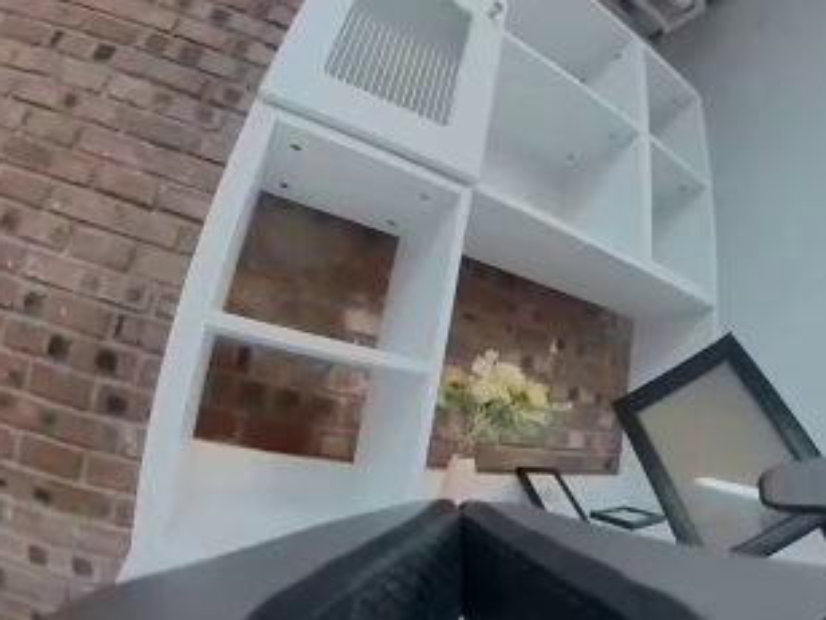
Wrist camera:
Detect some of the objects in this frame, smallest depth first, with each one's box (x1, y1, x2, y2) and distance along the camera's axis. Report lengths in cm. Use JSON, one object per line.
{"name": "white side cabinet", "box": [126, 105, 469, 577], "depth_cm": 49.2}
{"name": "pink vase", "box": [440, 456, 477, 505], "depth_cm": 60.6}
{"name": "yellow flower bouquet", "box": [440, 349, 555, 456], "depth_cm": 65.0}

